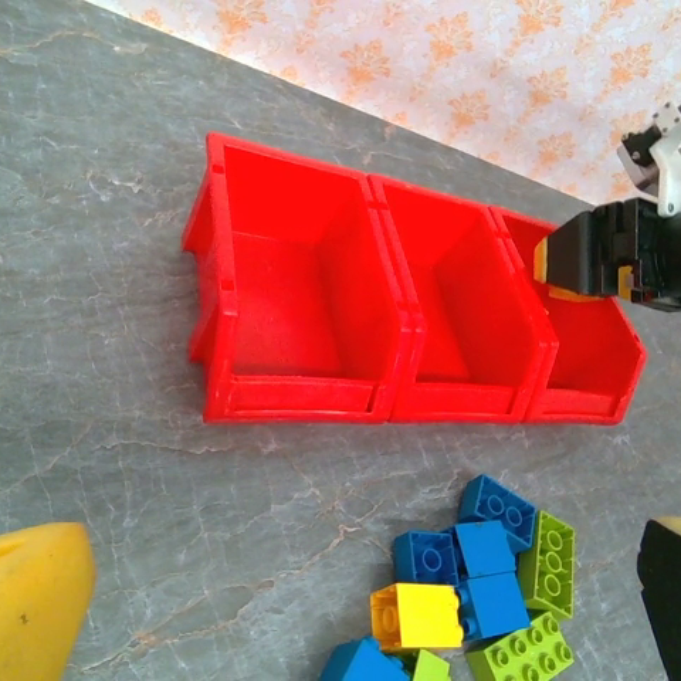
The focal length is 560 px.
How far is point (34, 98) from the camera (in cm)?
40.9
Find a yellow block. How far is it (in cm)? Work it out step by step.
Position in the image: (413, 616)
Edge pixels: (372, 618), (457, 614)
Apparent span = √((457 - 372)² + (618 - 614)²) = 85 px
Physical span ≈ 4.8 cm
Distance from the camera = focal length × physical span / apparent span = 560 × 4.8 / 85 = 31.6 cm
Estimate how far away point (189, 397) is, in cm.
34.1
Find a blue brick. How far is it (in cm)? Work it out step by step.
Position in the image: (423, 554)
Edge pixels: (393, 556), (455, 559)
Apparent span = √((455 - 393)² + (559 - 556)²) = 62 px
Physical span ≈ 3.8 cm
Distance from the camera = focal length × physical span / apparent span = 560 × 3.8 / 62 = 34.3 cm
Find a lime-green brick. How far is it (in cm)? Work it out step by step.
Position in the image: (546, 571)
Edge pixels: (545, 610), (548, 513)
Apparent span = √((548 - 545)² + (610 - 513)²) = 97 px
Physical span ≈ 6.6 cm
Distance from the camera = focal length × physical span / apparent span = 560 × 6.6 / 97 = 38.1 cm
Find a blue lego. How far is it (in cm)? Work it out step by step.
Position in the image: (490, 500)
Edge pixels: (464, 492), (532, 533)
Apparent span = √((532 - 464)² + (533 - 492)²) = 79 px
Physical span ≈ 5.4 cm
Distance from the camera = focal length × physical span / apparent span = 560 × 5.4 / 79 = 38.3 cm
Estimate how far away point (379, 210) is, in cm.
39.7
